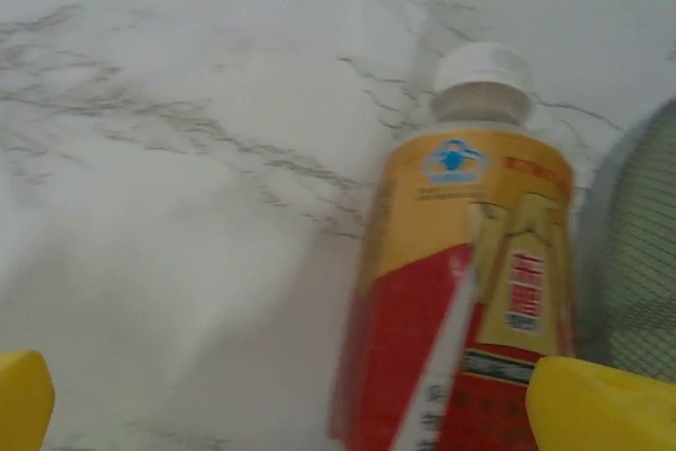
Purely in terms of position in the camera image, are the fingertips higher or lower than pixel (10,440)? higher
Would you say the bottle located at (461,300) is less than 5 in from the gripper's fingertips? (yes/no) yes
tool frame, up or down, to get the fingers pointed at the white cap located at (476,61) up
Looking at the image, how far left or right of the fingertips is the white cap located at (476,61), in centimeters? 5.9 cm to the right
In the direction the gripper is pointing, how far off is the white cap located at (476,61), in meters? 0.091 m
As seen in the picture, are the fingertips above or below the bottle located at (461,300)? below
